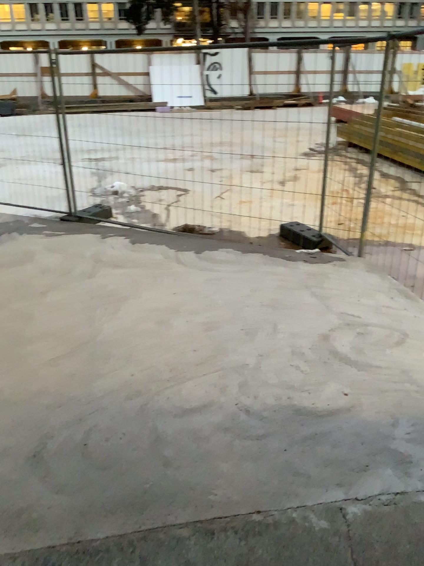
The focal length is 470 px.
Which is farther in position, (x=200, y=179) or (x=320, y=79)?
(x=200, y=179)

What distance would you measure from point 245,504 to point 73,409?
954mm

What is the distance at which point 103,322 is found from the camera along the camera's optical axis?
9.96ft

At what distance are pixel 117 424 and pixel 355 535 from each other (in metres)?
1.05

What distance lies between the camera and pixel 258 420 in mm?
2049

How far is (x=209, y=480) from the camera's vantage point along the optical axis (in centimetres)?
173

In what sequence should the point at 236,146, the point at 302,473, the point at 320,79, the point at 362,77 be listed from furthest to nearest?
1. the point at 236,146
2. the point at 320,79
3. the point at 362,77
4. the point at 302,473

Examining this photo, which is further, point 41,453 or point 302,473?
point 41,453

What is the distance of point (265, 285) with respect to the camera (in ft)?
11.5

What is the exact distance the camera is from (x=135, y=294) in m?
3.46

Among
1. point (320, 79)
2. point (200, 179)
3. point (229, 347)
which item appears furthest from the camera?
point (200, 179)

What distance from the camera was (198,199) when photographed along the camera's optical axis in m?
4.70

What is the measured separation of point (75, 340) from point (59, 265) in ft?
4.82

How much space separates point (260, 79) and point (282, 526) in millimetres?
3484

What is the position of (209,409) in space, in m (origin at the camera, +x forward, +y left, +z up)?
(2.14, 0.01, -0.60)

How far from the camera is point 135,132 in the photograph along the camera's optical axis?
4.77 metres

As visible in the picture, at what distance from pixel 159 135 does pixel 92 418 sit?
3.27m

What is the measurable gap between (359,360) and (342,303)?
0.74 metres

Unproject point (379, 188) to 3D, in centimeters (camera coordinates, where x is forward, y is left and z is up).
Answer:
(362, -130, 69)

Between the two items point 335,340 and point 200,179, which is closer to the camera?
point 335,340

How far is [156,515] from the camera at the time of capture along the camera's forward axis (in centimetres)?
159

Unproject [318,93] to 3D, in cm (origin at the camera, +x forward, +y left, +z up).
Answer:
(381, -87, 150)

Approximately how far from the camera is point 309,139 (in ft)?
12.9
